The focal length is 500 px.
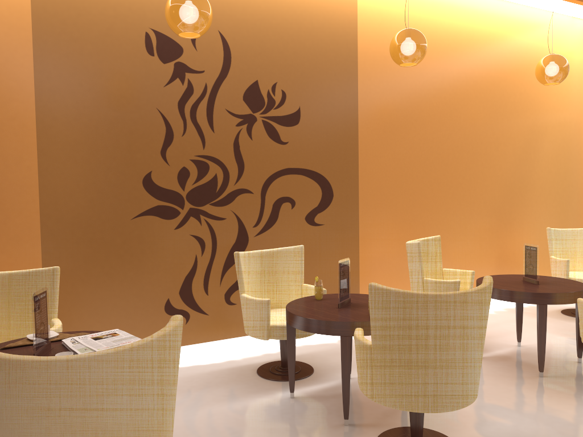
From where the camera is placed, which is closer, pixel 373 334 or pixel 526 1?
pixel 373 334

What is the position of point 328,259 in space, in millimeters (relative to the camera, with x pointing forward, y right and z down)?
(5320, 393, 429)

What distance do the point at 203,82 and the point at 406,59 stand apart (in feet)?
5.98

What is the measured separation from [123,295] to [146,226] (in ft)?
2.02

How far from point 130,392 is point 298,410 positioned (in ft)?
6.45

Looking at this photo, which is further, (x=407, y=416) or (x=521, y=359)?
(x=521, y=359)

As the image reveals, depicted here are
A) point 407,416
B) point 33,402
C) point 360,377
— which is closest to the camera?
point 33,402

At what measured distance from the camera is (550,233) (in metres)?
6.07

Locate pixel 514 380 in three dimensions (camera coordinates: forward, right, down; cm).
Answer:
(394, 174, 126)

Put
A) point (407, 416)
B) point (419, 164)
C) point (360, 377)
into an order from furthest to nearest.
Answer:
point (419, 164)
point (407, 416)
point (360, 377)

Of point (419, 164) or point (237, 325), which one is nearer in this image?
point (237, 325)

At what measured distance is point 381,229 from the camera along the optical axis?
563cm

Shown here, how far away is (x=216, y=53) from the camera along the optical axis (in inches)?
183

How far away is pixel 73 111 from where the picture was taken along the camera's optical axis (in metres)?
4.10

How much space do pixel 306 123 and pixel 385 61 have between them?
124 centimetres

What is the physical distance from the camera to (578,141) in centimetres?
723

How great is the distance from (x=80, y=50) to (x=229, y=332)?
2794mm

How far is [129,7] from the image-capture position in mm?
4275

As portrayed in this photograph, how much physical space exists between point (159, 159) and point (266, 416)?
2355 mm

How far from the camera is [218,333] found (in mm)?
4771

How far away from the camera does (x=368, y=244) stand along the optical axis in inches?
219

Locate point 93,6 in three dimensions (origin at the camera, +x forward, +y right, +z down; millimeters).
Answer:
(4142, -1623, -1740)

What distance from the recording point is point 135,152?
4.35 meters
